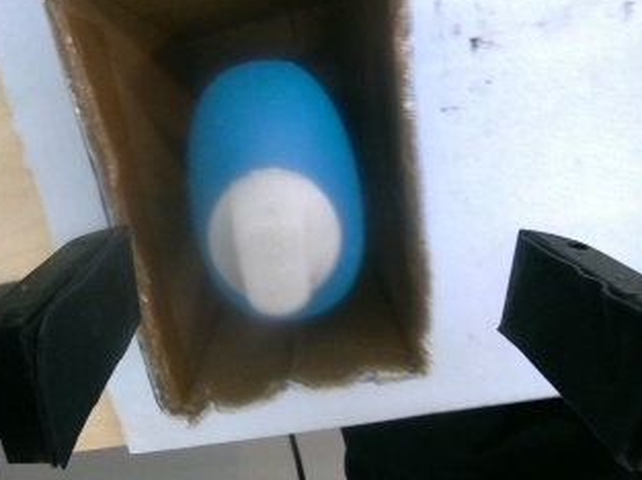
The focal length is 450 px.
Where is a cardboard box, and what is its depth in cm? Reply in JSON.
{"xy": [148, 40], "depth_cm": 20.2}
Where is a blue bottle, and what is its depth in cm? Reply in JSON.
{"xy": [275, 189], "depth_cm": 13.0}
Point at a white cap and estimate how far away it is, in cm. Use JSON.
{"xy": [275, 224], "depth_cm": 13.0}
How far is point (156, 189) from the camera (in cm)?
17.7
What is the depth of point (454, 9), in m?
0.269
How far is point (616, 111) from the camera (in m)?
0.279
